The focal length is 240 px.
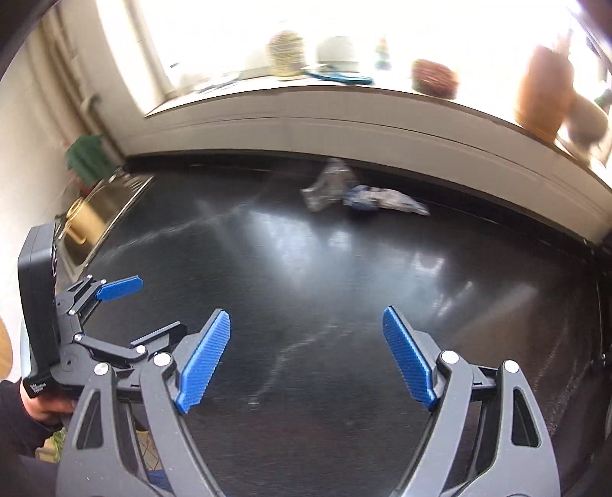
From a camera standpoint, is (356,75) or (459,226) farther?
(459,226)

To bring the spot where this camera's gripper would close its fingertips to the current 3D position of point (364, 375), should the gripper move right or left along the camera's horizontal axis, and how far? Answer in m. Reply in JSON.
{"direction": "right", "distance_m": 0.060}

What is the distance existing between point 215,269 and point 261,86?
31.3cm

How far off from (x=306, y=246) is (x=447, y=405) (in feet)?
0.938

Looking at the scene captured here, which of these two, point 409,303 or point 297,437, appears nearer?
point 297,437

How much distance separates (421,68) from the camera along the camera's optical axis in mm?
211

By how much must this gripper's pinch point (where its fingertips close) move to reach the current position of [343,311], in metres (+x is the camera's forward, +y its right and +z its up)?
(0.138, 0.042, -0.035)

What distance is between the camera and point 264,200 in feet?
1.302

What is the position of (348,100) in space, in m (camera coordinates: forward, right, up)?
(0.281, 0.059, 0.212)

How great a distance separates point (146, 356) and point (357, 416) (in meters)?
0.206

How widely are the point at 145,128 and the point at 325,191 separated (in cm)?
57.9

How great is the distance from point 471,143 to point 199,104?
1.608ft

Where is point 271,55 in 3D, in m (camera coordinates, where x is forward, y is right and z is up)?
(0.280, -0.059, 0.318)

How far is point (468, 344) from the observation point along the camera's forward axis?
0.213m

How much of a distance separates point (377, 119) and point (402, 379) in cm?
33.6

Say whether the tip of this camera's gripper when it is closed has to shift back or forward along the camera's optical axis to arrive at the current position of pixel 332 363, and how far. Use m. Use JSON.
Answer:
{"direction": "forward", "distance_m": 0.106}

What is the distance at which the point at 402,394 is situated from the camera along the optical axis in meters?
0.201

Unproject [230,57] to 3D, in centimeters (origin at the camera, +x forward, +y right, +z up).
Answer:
(33.6, -15.5, 39.3)

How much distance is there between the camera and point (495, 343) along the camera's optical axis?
0.664ft

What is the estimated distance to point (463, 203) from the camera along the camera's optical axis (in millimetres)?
310

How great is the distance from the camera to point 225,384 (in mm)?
234

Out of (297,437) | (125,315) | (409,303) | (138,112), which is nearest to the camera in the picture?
(297,437)

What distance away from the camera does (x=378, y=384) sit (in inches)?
8.37

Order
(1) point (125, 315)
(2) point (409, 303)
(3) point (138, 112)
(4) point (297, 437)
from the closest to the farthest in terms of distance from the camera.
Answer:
(4) point (297, 437), (2) point (409, 303), (1) point (125, 315), (3) point (138, 112)

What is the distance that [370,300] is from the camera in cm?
26.9

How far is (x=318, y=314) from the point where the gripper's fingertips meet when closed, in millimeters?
147
